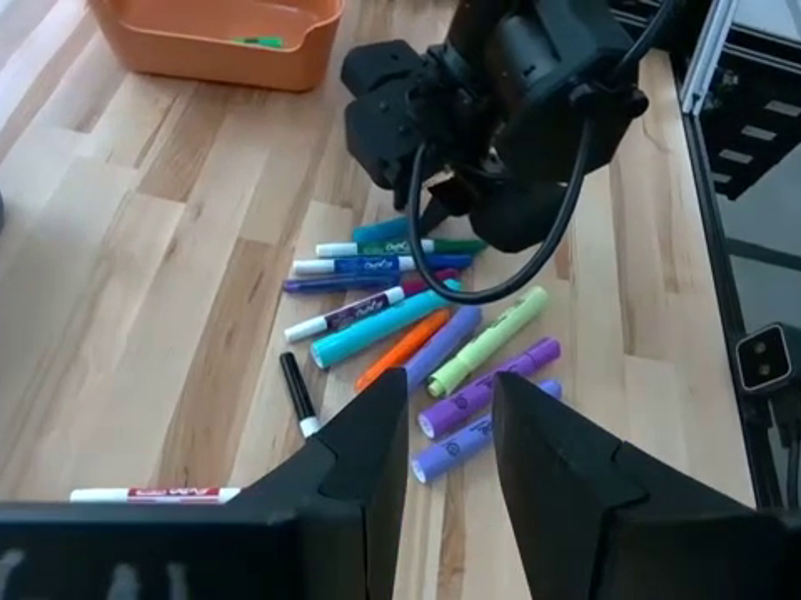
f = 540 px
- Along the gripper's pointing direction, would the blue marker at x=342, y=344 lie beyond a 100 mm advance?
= yes
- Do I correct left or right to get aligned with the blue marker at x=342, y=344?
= left
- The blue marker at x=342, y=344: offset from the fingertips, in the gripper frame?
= left 56 mm, down 93 mm, forward 236 mm
